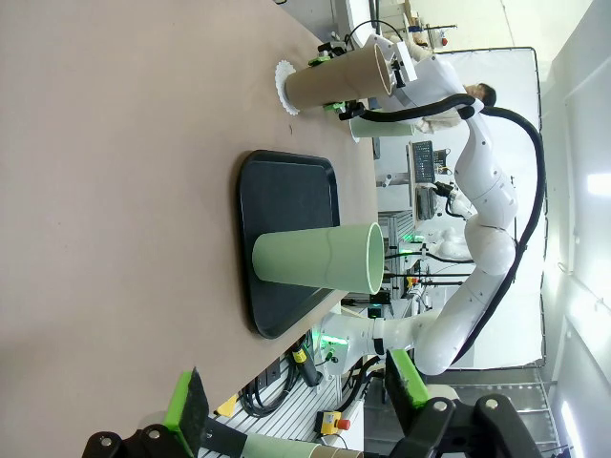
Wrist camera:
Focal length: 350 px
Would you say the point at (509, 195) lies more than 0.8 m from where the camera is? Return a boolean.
false
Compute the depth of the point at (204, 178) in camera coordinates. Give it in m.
0.371
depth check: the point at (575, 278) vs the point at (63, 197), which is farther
point at (575, 278)
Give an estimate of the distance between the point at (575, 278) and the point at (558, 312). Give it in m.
0.506
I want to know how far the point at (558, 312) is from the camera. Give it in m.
3.120
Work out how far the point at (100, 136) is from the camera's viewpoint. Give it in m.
0.245
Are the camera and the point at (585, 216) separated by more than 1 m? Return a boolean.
true
